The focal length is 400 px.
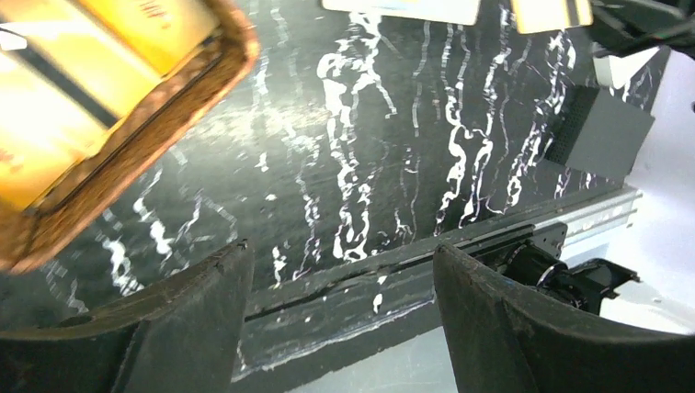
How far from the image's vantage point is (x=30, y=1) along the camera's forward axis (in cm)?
22.6

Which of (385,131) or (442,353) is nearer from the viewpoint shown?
(385,131)

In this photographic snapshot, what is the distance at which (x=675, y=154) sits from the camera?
23.86 inches

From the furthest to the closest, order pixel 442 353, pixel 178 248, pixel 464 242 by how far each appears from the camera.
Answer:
pixel 442 353, pixel 464 242, pixel 178 248

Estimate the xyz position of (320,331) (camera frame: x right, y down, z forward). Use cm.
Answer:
(-3.1, 15.5, 45.4)

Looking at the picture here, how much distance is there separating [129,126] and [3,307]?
168mm

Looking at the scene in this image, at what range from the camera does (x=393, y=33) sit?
0.349 metres

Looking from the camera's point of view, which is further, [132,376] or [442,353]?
[442,353]

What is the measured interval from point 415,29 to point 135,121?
0.803 ft

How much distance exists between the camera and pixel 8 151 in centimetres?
24.6

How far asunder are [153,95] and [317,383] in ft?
1.241

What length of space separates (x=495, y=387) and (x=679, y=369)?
5.0cm

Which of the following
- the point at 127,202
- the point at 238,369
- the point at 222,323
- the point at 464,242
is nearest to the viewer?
the point at 222,323

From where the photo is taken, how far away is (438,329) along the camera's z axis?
0.557 meters

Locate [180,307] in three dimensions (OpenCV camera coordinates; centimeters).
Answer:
(-3.6, 2.4, 8.6)

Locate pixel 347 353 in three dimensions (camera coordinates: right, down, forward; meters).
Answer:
(0.000, 0.193, 0.486)

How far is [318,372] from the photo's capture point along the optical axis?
475 mm

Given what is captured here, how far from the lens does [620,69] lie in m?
0.490

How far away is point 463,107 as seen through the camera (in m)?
0.421

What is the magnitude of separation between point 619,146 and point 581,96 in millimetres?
114

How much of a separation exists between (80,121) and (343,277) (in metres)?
0.284

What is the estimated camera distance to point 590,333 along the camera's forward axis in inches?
2.51

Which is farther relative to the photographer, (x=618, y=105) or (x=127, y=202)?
(x=618, y=105)
